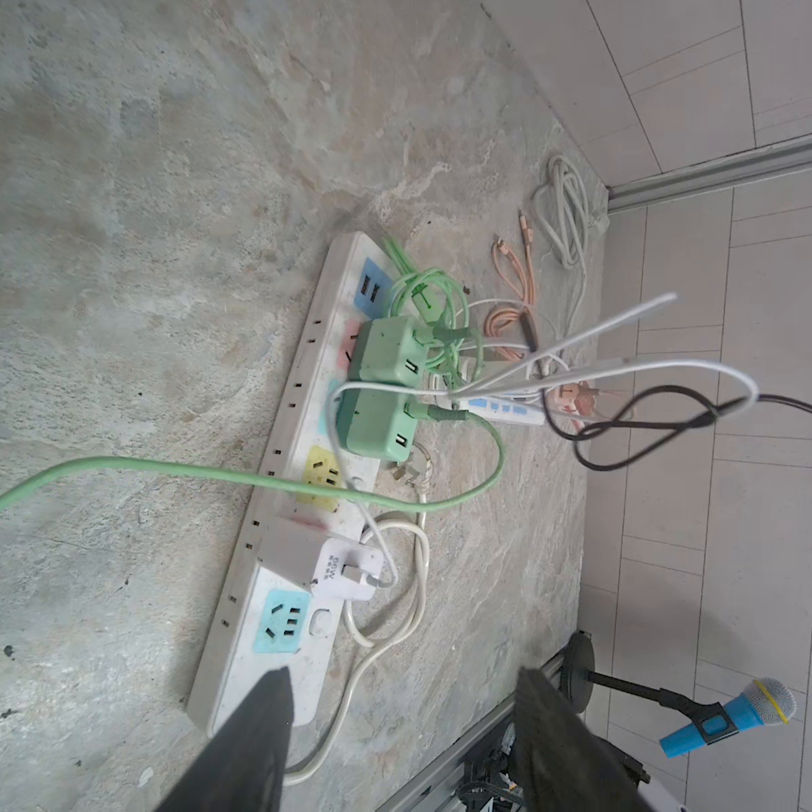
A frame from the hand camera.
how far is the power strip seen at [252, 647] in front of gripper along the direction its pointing That'd be 4.8 inches.
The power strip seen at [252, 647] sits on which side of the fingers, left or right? The answer is left.
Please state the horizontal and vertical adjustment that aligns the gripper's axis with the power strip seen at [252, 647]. It's 3.4 inches left and 5.2 inches down.
